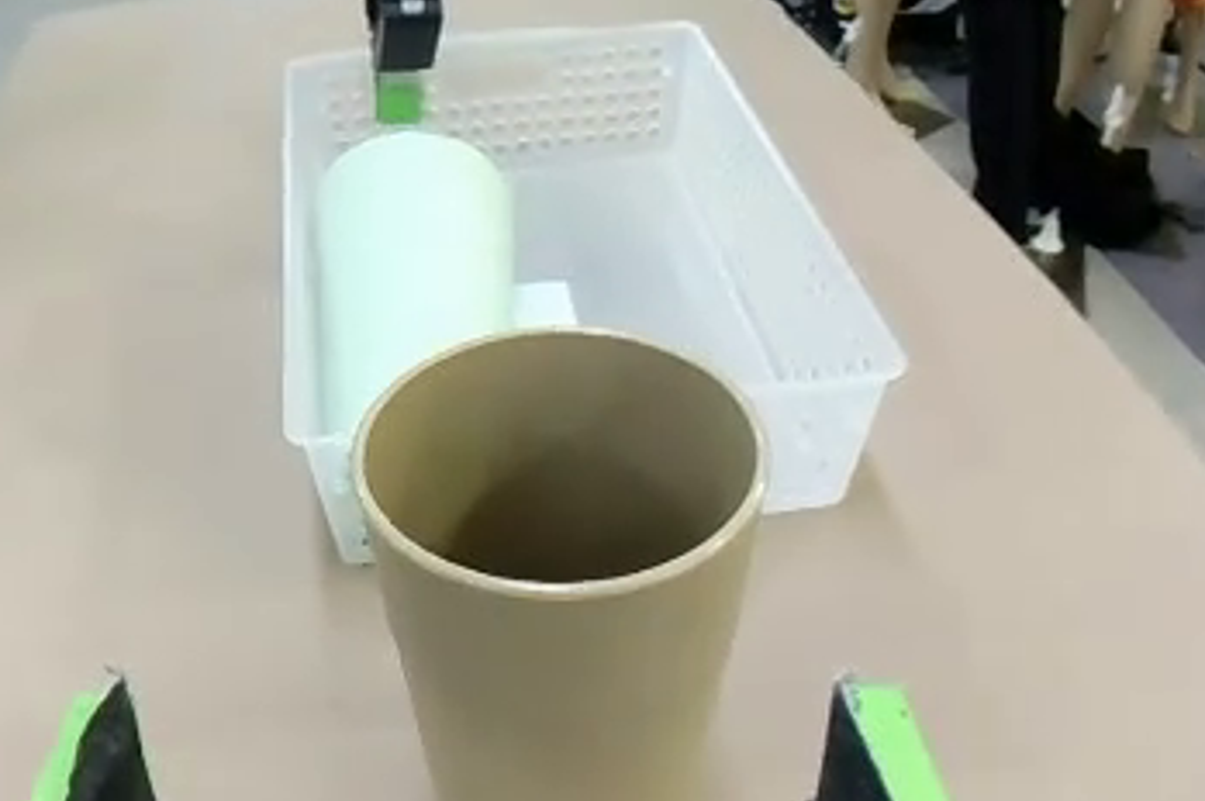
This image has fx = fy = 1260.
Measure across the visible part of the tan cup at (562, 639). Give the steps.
Real span ≈ 7.2 cm
Edges: (407, 675), (740, 598)
Span in pixels = √((740 − 407)² + (675 − 598)²) = 342 px
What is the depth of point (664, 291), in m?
0.597
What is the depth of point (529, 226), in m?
0.651
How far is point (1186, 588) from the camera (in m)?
0.413
